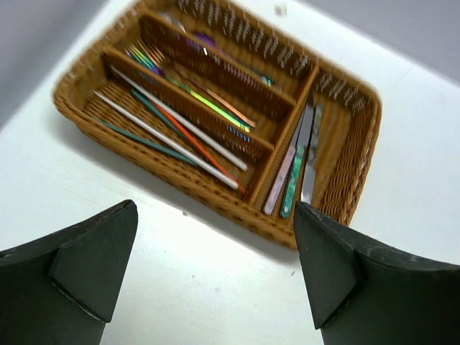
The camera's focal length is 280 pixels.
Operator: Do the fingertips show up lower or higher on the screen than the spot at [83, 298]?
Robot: higher
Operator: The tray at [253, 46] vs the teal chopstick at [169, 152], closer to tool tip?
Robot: the teal chopstick
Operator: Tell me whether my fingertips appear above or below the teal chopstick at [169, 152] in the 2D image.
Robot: below
